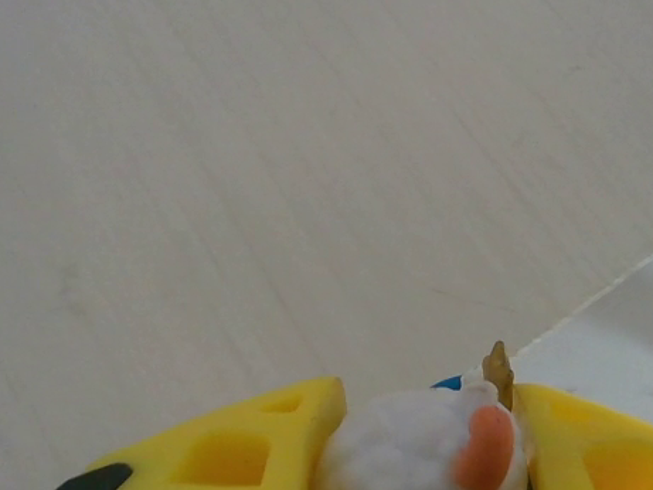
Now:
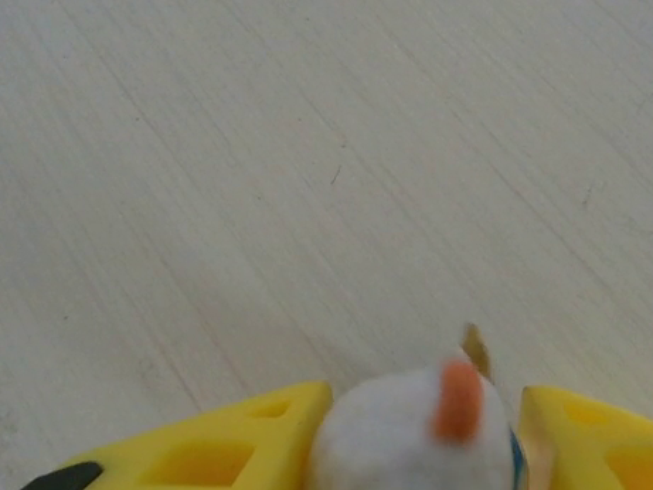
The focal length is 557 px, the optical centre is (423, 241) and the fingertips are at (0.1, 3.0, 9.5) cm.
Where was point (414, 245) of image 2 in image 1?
[391, 165]
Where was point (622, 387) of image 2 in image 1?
[530, 273]
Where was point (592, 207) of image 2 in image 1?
[522, 145]
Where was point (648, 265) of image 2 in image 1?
[557, 190]
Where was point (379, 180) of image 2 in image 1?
[369, 116]
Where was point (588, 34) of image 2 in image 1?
[533, 21]
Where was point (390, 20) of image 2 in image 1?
out of view
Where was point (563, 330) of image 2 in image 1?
[492, 231]
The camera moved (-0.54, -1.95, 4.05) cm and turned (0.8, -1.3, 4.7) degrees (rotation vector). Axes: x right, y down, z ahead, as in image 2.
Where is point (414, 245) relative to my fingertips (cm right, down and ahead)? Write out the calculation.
Same point in image 1: (391, 165)
Lens distortion: small
Without the rotation = (391, 165) rotated by (-0.8, 1.3, -4.7) degrees = (398, 175)
Shift in y = 175 - 245 = -70 px
Pixels from centre = 175 - 241 = -66 px
Depth = (focal length * move down - pixels from centre * move ahead) / shift = (557 * (-1.95) - (-66) * 4.05) / (-70) = (-1086.15 - (-267.3)) / (-70) = -818.85 / (-70) = 11.7 cm
Right of the camera = (x - centre x) * depth / focal length = (414 - 423) * 11.7 / 557 = -0.2 cm
Down from the camera = (y - centre y) * depth / focal length = (245 - 241) * 11.7 / 557 = 0.1 cm
From the fingertips = (right, down, depth) - fingertips = (-0.2, 0.1, 11.7) - (0.1, 3.0, 9.5) = (-0.3, -2.9, 2.2) cm
If I closed now, would that point be between the fingertips? no
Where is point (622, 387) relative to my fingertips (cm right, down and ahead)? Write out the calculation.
Same point in image 1: (530, 273)
Lens distortion: small
Without the rotation = (530, 273) rotated by (-0.8, 1.3, -4.7) degrees = (546, 272)
Shift in y = 272 - 387 = -115 px
Pixels from centre = 272 - 241 = 31 px
Depth = (focal length * move down - pixels from centre * move ahead) / shift = (557 * (-1.95) - 31 * 4.05) / (-115) = (-1086.15 - 125.55) / (-115) = -1211.7 / (-115) = 10.5 cm
Right of the camera = (x - centre x) * depth / focal length = (622 - 423) * 10.5 / 557 = 3.8 cm
Down from the camera = (y - centre y) * depth / focal length = (387 - 241) * 10.5 / 557 = 2.8 cm
From the fingertips = (right, down, depth) - fingertips = (3.8, 2.8, 10.5) - (0.1, 3.0, 9.5) = (3.7, -0.2, 1.0) cm
If I closed now, would that point be between the fingertips? maybe
